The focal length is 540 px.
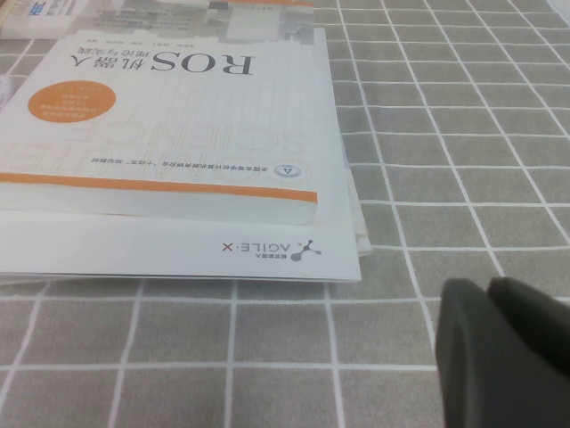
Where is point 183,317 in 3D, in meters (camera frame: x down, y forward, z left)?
(0.049, 0.268, 0.047)

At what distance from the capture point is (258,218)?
0.286 meters

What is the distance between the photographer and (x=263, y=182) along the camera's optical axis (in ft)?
0.937

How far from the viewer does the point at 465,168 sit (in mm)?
367

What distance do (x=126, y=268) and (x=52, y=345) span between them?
48 millimetres

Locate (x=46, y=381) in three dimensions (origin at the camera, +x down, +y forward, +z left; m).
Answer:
(0.072, 0.242, 0.103)

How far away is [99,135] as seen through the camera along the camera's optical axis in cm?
31.2

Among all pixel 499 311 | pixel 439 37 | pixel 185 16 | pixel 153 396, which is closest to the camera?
pixel 499 311

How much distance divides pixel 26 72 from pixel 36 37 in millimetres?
67

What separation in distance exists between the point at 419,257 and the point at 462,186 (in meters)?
0.077

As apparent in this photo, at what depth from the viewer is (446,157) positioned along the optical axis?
14.76 inches

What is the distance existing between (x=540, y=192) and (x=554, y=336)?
0.982 ft

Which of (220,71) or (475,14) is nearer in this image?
(220,71)

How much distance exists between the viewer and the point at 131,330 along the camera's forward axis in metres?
0.262

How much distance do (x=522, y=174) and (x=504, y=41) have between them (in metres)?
0.215

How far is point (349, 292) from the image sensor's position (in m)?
0.282

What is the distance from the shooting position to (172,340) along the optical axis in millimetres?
258

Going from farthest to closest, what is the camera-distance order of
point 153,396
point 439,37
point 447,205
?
point 439,37, point 447,205, point 153,396

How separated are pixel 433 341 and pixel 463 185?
0.130 meters

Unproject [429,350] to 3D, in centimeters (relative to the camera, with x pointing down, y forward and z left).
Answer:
(6.2, 25.7, -7.2)

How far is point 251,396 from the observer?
237 millimetres

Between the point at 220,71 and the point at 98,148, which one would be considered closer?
the point at 98,148

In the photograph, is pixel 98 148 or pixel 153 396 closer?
pixel 153 396
